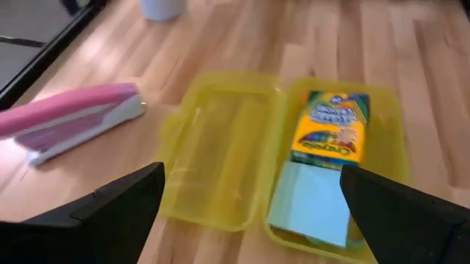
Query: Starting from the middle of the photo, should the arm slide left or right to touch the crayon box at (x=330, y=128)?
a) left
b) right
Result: b
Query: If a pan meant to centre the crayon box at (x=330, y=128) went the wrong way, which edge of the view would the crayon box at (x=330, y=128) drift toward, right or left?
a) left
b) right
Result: b
